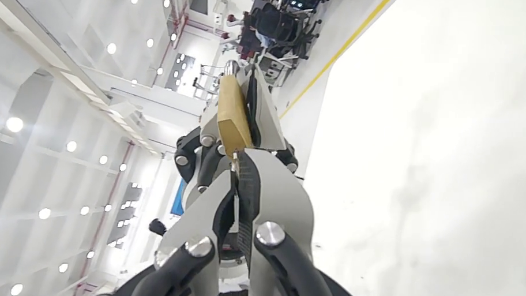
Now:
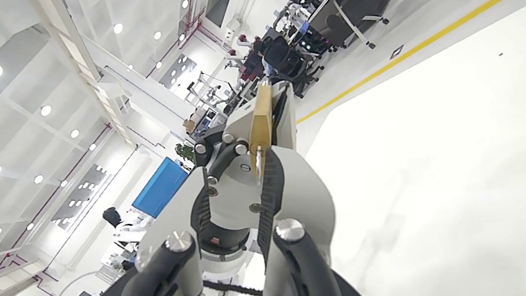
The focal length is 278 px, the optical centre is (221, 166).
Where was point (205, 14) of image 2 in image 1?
[188, 6]
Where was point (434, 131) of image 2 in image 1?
[441, 58]
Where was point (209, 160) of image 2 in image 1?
[194, 169]
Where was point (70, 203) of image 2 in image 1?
[119, 224]
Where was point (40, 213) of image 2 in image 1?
[96, 240]
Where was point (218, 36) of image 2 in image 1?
[208, 24]
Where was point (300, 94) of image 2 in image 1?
[304, 56]
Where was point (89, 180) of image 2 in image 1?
[129, 198]
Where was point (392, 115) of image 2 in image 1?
[393, 52]
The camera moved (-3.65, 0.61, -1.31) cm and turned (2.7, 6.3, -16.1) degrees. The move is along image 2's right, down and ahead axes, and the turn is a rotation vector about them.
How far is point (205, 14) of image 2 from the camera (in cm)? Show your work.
Same point in image 1: (188, 6)
Lens distortion: small
With the camera's turn undone = (188, 6) rotated by (-2.7, -6.3, 16.1) degrees = (202, 14)
Disparity in x = 202 - 205 = -3 px, too small to triangulate
Depth ~ 626.9 cm
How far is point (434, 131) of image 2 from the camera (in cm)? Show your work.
Same point in image 1: (441, 58)
Lens distortion: too large to triangulate
Depth ~ 33.9 cm
